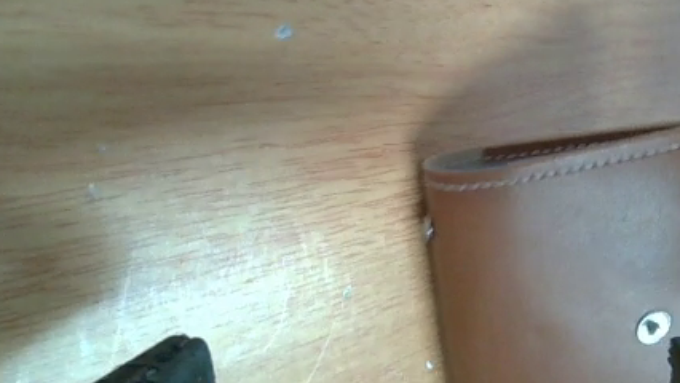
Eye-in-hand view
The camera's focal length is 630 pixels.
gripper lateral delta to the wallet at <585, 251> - 3.4 cm right
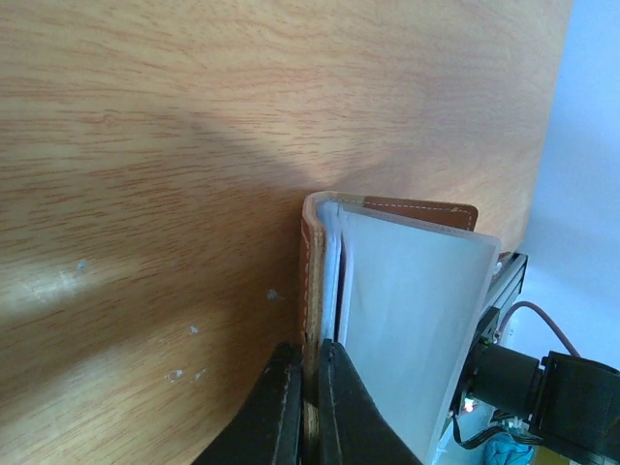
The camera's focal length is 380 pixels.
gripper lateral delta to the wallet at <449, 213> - 5.7 cm right
